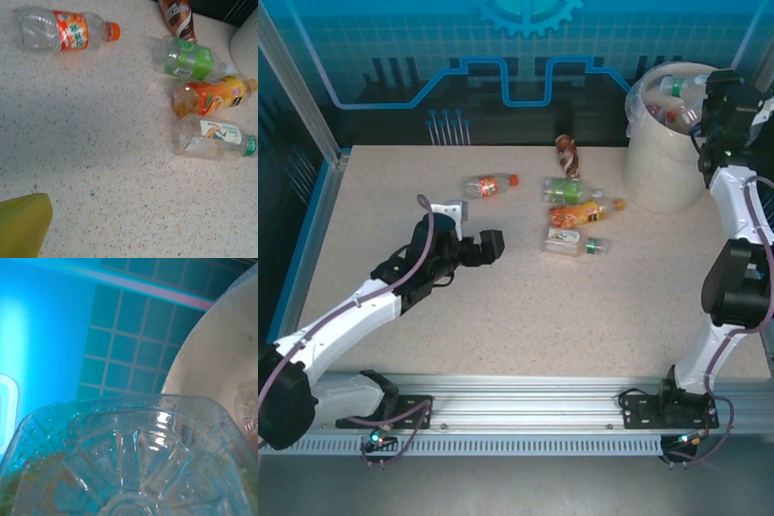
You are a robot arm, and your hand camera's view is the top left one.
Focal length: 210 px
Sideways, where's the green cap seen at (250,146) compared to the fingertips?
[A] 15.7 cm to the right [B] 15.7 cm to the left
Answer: [A]
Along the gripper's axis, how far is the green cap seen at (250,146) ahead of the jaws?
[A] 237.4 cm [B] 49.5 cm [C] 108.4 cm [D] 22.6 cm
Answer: [D]
